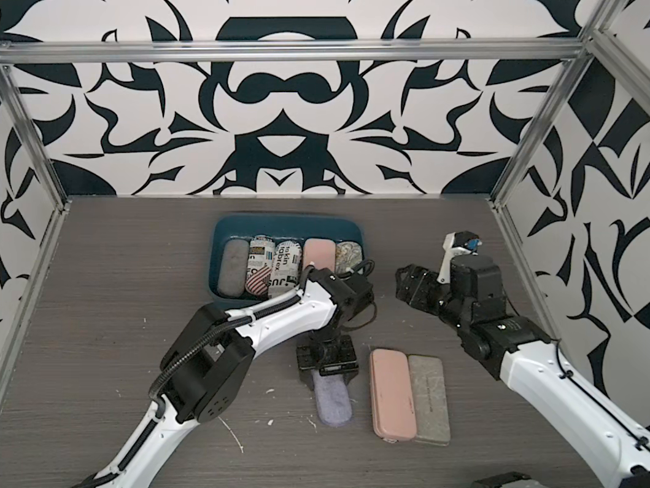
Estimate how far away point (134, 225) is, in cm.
124.2
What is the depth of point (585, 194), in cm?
96.9
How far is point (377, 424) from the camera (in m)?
0.81
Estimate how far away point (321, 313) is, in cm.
67.4
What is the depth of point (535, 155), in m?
1.13
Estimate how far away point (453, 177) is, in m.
1.24
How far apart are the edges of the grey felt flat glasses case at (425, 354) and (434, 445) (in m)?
0.16
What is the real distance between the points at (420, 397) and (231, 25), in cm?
80.7
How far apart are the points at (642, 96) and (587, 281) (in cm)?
36.8
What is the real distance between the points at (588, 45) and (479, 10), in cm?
23.1
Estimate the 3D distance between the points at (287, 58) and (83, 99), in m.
0.47
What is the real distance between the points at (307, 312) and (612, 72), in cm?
74.0
